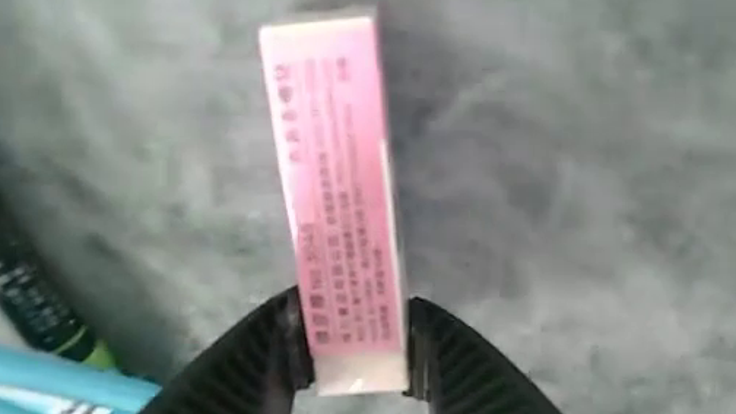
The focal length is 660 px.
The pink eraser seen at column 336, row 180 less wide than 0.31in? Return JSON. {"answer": false}
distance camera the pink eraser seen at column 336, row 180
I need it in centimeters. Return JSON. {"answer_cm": 10.7}
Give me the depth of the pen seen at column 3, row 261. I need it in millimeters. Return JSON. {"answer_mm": 136}
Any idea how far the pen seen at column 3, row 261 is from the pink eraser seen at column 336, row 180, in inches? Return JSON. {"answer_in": 3.1}
